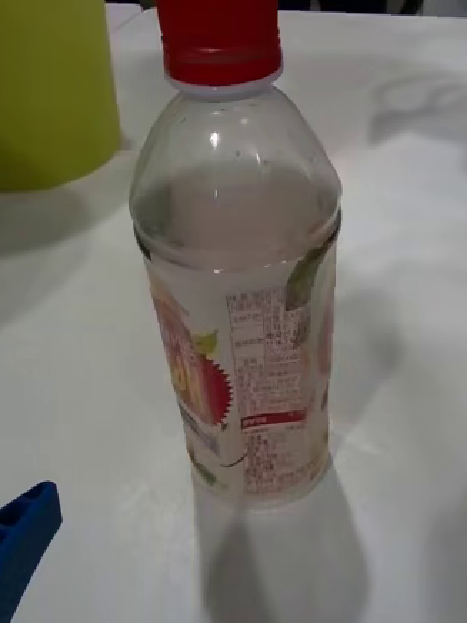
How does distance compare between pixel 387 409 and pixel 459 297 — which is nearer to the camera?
pixel 387 409

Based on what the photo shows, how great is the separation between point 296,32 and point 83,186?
0.444 metres

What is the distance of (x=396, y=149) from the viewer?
1.665 feet

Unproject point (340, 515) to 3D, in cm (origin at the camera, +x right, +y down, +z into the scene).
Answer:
(4.9, 9.4, 25.1)

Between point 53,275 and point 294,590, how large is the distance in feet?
0.891

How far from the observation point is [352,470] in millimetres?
267

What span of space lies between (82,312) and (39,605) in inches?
7.27

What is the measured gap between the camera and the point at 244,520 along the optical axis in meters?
0.254

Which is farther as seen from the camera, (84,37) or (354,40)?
(354,40)

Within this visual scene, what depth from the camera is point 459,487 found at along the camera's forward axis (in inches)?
10.03

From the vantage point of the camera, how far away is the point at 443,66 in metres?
0.652

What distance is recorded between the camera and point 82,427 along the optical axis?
302mm

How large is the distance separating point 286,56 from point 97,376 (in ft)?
1.745

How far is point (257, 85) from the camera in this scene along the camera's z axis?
148mm

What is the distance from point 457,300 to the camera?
0.353 m

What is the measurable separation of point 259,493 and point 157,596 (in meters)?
0.060

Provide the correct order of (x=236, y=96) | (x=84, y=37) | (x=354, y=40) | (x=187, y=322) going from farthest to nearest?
(x=354, y=40) > (x=84, y=37) > (x=187, y=322) > (x=236, y=96)

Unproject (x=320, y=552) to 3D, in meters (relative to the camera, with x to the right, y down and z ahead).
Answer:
(0.038, 0.106, 0.239)

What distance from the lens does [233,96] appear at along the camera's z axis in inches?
5.85

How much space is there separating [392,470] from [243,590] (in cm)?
9.0

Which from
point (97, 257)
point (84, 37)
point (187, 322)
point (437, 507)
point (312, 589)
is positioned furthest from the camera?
point (84, 37)

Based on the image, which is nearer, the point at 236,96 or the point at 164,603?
the point at 236,96

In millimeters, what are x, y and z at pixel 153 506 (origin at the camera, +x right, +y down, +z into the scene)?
(-37, 92, 263)
